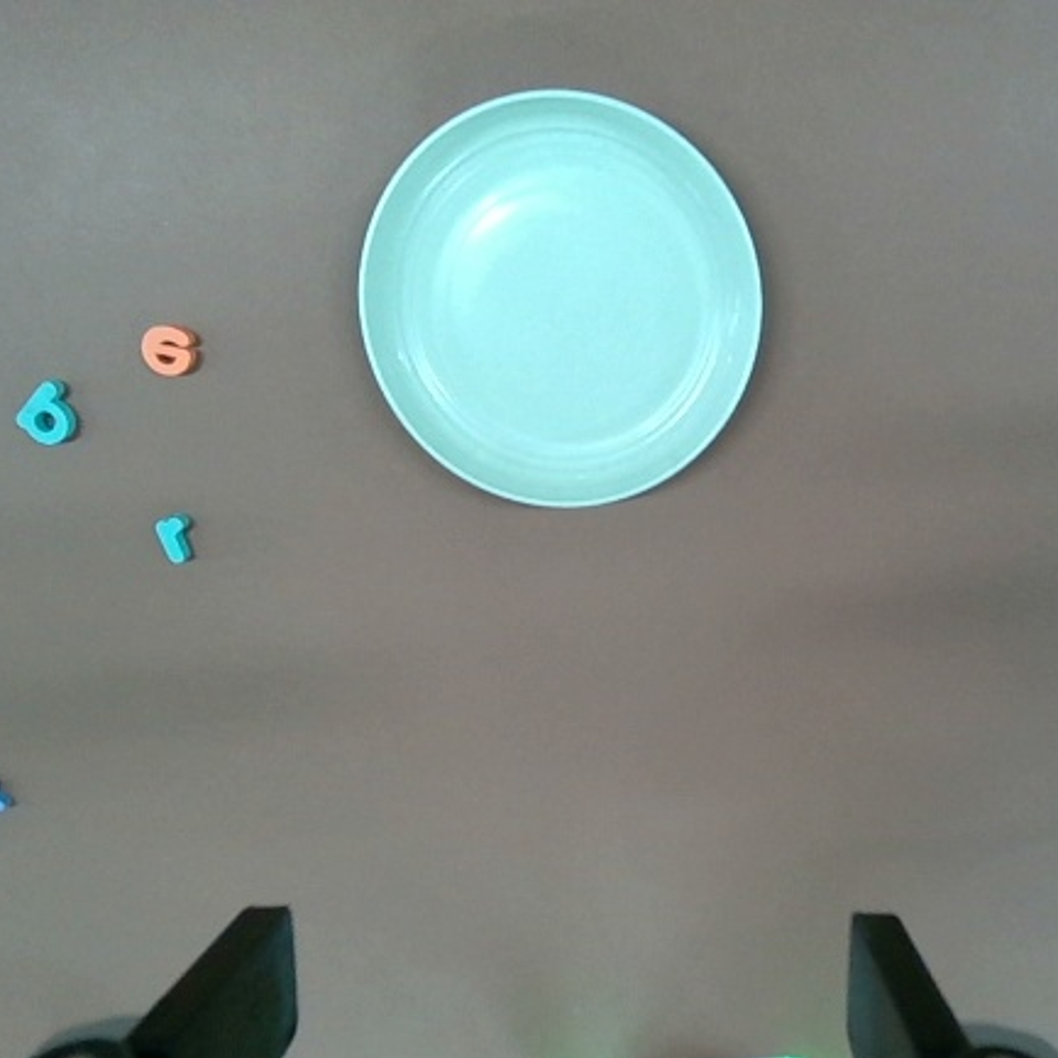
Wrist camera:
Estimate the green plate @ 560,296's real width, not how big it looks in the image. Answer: 20.0 centimeters
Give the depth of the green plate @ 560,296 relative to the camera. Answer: Close to 48.4 centimeters.
